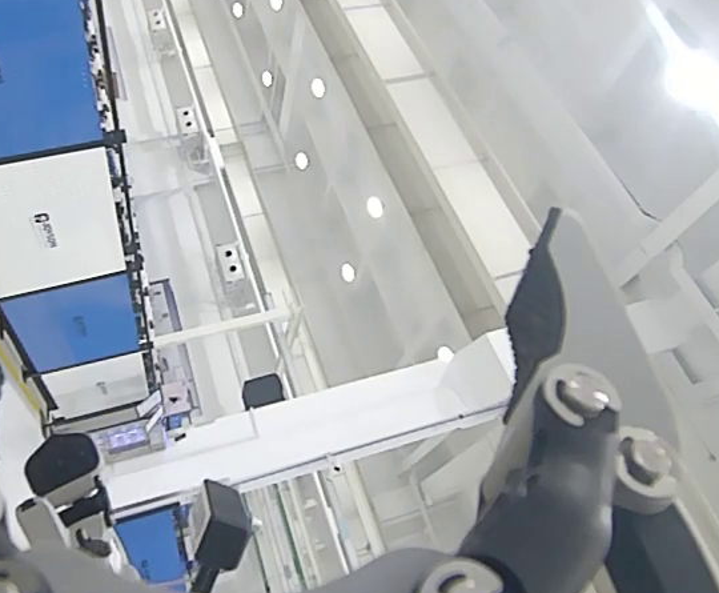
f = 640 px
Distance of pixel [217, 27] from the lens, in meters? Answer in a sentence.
In camera coordinates, pixel [217, 27] has a depth of 8.256 m.

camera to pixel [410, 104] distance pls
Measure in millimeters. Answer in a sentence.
Pixel [410, 104] has a depth from the camera of 6923 mm.

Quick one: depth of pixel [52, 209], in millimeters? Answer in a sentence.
The distance from the camera to pixel [52, 209] is 3458 mm.

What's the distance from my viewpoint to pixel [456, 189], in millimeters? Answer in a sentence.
Along the camera's viewing axis, pixel [456, 189] is 6754 mm out.

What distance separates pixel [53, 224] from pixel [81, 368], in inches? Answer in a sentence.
In the real scene, pixel [53, 224] and pixel [81, 368] are separated by 79.7 in, point to point.

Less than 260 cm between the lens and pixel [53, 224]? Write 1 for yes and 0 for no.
0

